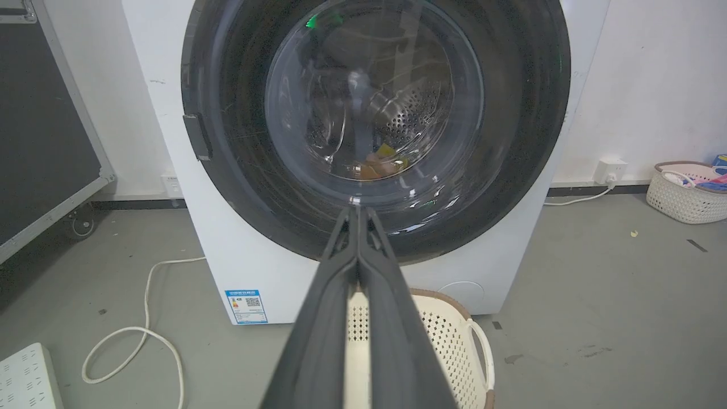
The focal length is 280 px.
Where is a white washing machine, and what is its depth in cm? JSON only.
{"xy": [387, 104], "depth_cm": 41.9}
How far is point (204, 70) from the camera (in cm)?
32.9
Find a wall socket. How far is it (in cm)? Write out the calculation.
Location: (609, 166)
Edges: (594, 171), (624, 171)
Size in pixels = 624 − 594 = 30 px
True size ≈ 10.7 cm
Distance from the camera = focal length × true size ÷ size in pixels = 280 × 10.7 ÷ 30 = 99.9 cm
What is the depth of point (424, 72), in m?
0.39
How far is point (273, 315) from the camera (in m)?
0.59
